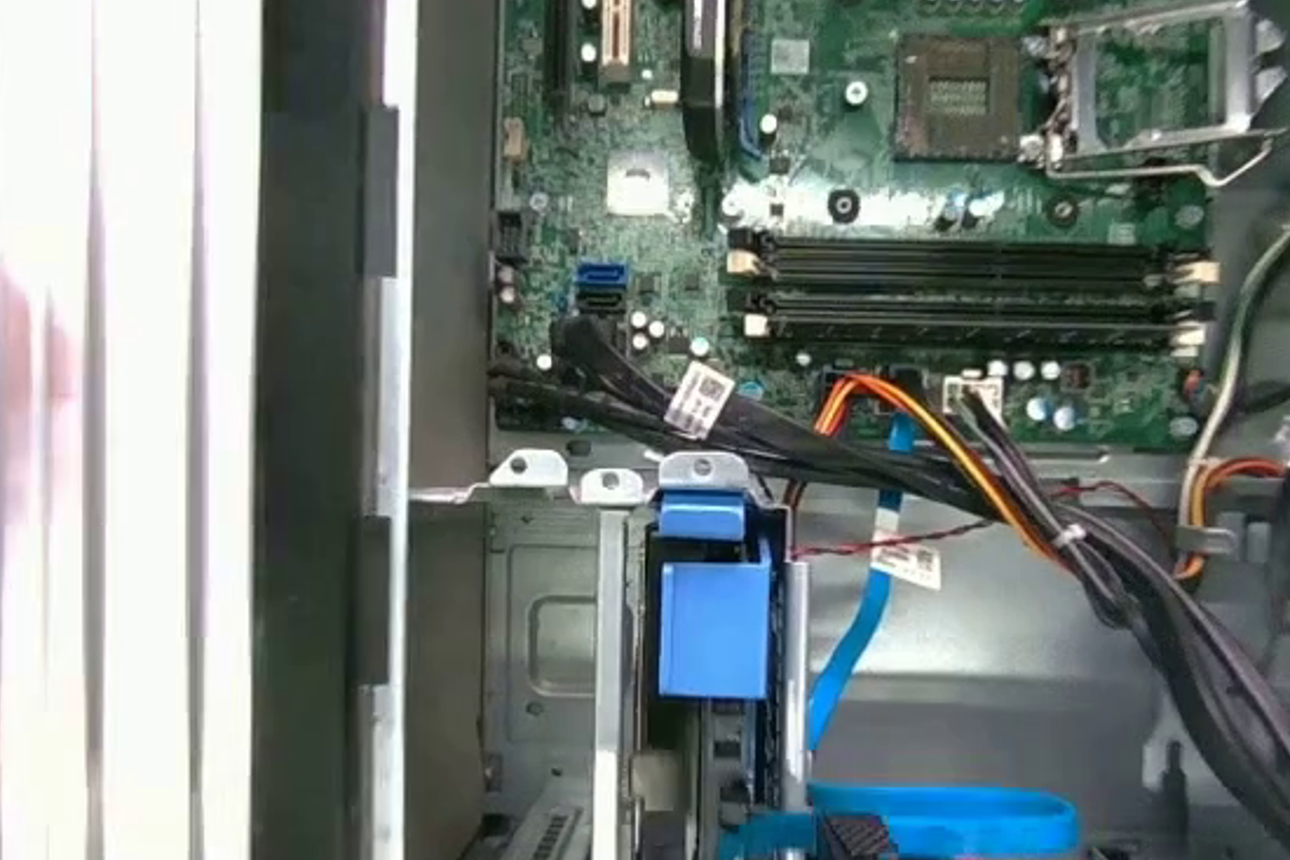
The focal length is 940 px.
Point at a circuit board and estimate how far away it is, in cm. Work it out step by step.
Position in the image: (880, 83)
Edge pixels: (498, 166), (1203, 191)
Size in the image = √((1203 − 498)² + (191 − 166)²) = 705 px
Physical size ≈ 24.4 cm
Depth = focal length × physical size ÷ size in the image = 940 × 24.4 ÷ 705 = 32.5 cm
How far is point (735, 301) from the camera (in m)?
0.313
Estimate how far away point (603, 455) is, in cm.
33.4
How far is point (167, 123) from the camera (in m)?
0.347
